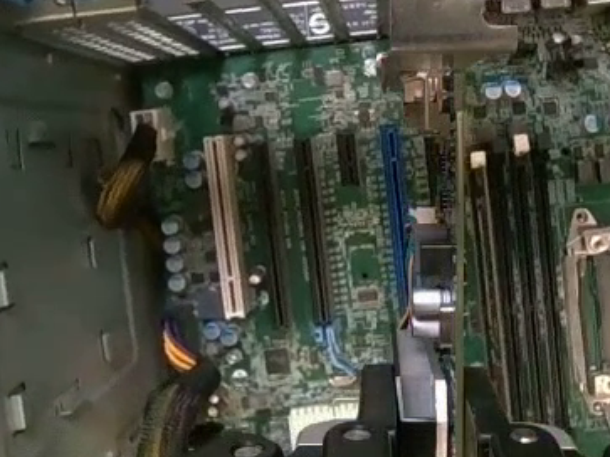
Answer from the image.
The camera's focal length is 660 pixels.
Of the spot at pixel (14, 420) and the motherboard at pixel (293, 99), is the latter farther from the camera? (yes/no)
yes

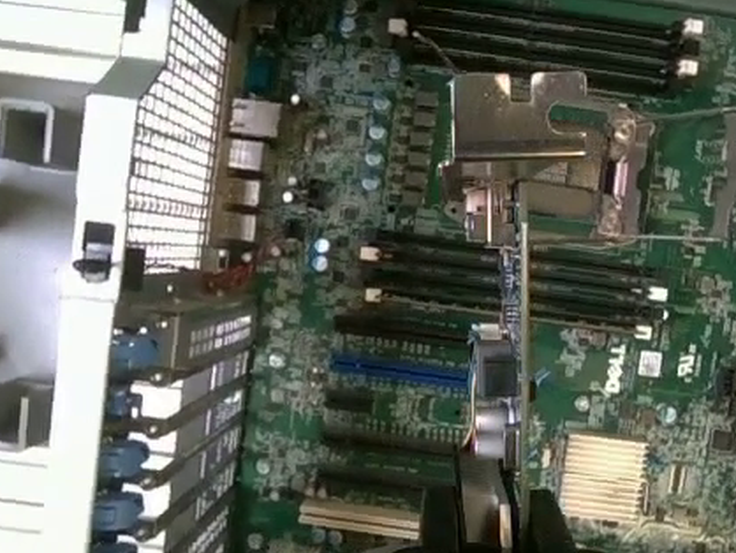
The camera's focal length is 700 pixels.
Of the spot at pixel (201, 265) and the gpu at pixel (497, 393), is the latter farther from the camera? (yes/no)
no

